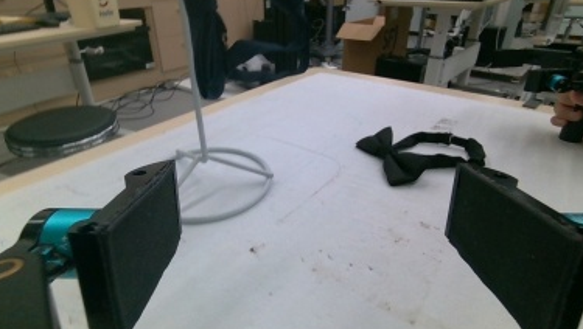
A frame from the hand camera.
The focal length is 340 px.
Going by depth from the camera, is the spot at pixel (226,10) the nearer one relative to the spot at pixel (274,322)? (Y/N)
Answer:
N
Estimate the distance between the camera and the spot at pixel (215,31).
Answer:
8 in, roughly.
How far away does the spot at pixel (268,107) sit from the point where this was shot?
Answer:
Estimated at 21 in.
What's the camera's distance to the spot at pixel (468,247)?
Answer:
Looks like 4 in.
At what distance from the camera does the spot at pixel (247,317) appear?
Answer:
8 in from the camera.
